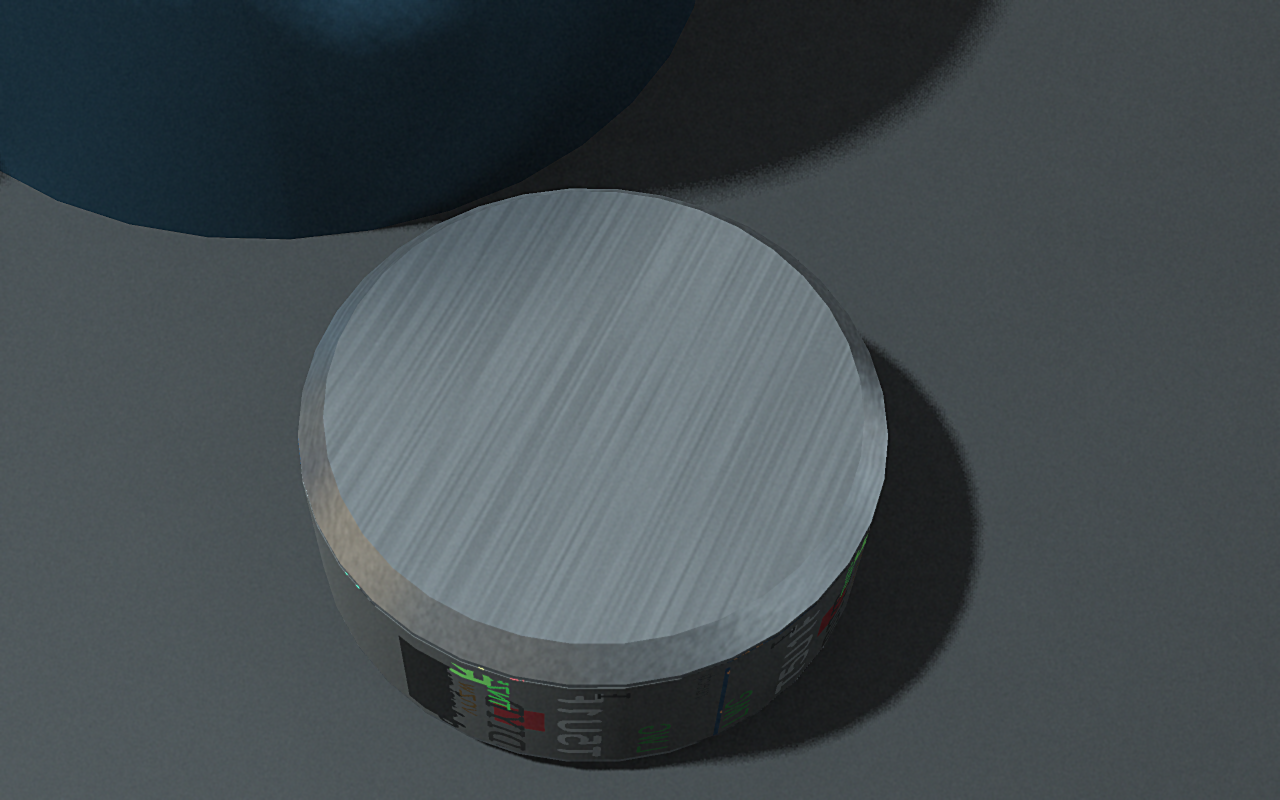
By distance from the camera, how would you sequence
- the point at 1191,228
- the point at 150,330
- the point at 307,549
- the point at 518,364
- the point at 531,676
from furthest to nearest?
the point at 1191,228
the point at 150,330
the point at 307,549
the point at 518,364
the point at 531,676

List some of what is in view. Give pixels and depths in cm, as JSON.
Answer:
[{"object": "can", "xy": [591, 471], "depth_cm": 23.8}]

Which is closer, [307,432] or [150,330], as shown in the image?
[307,432]

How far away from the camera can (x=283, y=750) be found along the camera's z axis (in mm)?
250

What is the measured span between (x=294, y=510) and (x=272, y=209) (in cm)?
5.6

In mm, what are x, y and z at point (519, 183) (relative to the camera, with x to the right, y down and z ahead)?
(-22, -39, 312)

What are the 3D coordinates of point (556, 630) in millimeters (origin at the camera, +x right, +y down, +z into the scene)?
(-11, 30, 224)

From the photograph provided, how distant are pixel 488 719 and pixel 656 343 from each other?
0.193 feet

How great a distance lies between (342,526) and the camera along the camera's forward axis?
233 millimetres

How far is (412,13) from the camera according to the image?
264 mm

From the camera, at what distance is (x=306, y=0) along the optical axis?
255 millimetres

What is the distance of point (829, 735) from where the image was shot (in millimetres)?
255

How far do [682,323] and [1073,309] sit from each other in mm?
85

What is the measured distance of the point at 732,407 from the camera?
245mm

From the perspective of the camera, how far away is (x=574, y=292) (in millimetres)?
255

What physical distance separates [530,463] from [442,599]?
2.4 centimetres

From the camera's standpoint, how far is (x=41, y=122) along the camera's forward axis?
0.937 ft

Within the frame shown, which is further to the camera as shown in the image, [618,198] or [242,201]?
[242,201]
